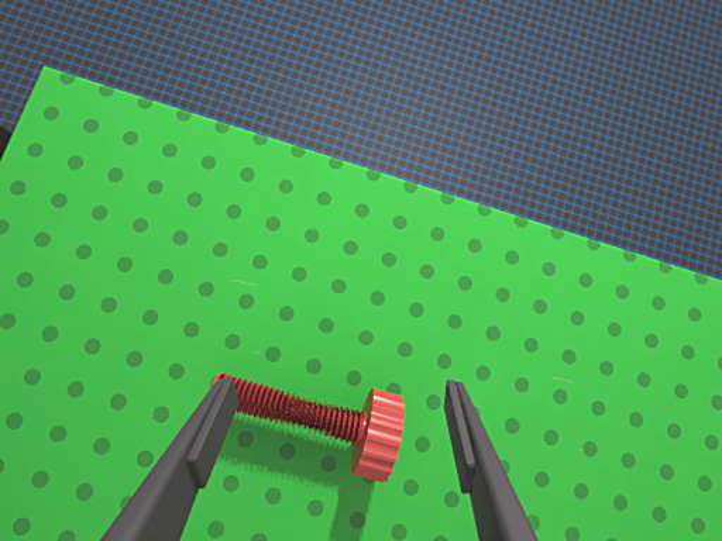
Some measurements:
Tell me which of point (371, 73) and the bolt at (334, 421) is more distant from the lens.
Options: point (371, 73) | the bolt at (334, 421)
point (371, 73)
Point (487, 173) or point (687, 441), farther from camera?
Options: point (687, 441) | point (487, 173)
point (487, 173)
Depth reading at point (106, 444)?
Options: 464 mm | 236 mm
236 mm
Say the depth of point (394, 13).
Options: 1240 mm | 614 mm | 873 mm | 1761 mm
1240 mm
Where along the depth axis is point (92, 148), counting from the camera?
Options: 2087 mm | 258 mm | 518 mm | 1039 mm
258 mm
How far off is point (664, 90) from whoever took this picture?
Options: 1271 mm | 891 mm
1271 mm
What's the straight distance from point (687, 441) over to the bolt at (334, 421)?
Options: 242 mm | 358 mm
242 mm
